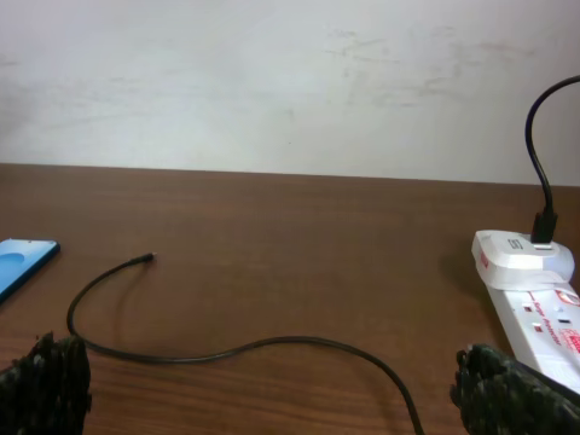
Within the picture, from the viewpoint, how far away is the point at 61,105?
630mm

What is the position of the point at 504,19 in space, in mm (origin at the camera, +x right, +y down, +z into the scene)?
(271, -250, 498)

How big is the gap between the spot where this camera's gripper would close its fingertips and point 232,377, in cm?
22.1

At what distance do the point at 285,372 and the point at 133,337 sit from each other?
5.28 inches

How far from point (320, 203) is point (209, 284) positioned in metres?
0.214

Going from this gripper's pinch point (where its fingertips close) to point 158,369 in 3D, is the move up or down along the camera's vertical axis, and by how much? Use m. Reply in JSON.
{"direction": "down", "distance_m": 0.083}

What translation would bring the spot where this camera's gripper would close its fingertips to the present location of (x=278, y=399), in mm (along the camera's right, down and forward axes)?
(-5, 95, 183)

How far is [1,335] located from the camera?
0.332m

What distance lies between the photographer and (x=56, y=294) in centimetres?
37.8

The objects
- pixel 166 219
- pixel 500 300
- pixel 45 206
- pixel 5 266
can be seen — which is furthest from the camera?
pixel 45 206

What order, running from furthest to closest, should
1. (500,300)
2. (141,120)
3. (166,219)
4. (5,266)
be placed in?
(141,120)
(166,219)
(5,266)
(500,300)

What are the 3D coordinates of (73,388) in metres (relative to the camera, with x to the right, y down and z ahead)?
(-0.049, 0.039, 0.087)

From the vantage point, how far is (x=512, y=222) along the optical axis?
49.5cm

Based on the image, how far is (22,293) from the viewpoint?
38.0 centimetres

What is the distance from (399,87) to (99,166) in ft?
1.681

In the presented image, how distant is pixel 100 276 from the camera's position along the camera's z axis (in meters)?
0.401

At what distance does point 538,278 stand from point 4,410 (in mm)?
368

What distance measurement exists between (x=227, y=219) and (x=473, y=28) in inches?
15.80

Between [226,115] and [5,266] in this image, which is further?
[226,115]

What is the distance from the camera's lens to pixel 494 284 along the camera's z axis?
0.344 meters

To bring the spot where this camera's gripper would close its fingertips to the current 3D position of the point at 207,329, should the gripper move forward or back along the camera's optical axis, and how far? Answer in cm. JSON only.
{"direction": "forward", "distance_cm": 24.3}

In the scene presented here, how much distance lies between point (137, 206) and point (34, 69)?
0.976 ft

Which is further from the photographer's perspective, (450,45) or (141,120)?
(141,120)

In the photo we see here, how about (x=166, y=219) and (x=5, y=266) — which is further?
(x=166, y=219)

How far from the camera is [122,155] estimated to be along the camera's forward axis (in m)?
0.661

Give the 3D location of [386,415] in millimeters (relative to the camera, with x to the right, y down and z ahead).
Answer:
(65, 134, 268)

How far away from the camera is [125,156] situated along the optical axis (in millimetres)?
662
